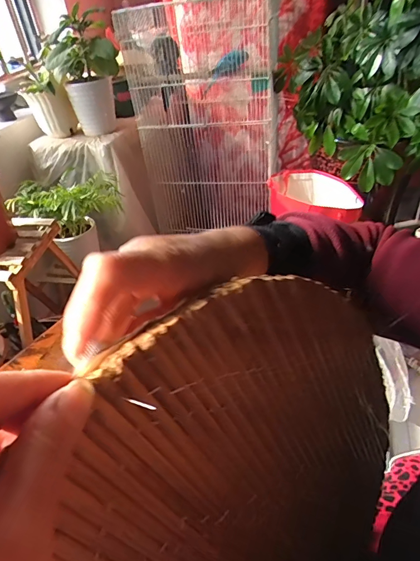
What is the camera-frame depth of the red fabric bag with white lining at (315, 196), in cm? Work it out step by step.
Edge pixels: (269, 193), (363, 200)
Physical size across the line of sight ≈ 29.8 cm
Size in the image = sqrt((363 - 269)^2 + (200 - 193)^2) = 94 px
Focal length ≈ 380 px
Depth = focal length * physical size / size in the image = 380 * 29.8 / 94 = 120.5 cm
